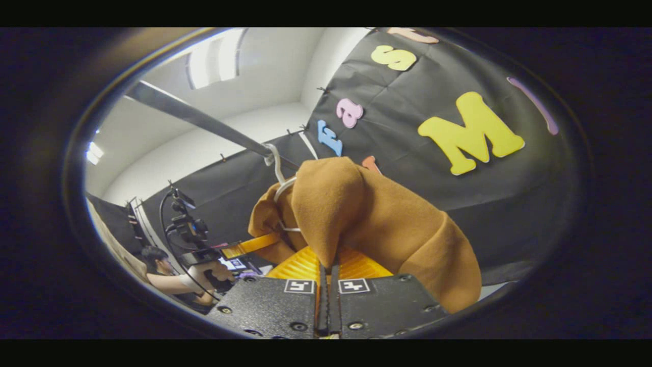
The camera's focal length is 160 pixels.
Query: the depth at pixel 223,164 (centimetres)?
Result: roughly 122.0 centimetres
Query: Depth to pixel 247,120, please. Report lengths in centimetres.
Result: roughly 143.4 centimetres
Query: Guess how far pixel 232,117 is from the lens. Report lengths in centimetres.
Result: roughly 137.6 centimetres
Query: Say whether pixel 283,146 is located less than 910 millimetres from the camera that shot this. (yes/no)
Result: no
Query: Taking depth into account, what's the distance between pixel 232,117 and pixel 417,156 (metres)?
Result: roughly 1.995 metres
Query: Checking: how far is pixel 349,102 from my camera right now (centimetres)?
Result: roughly 65.8 centimetres
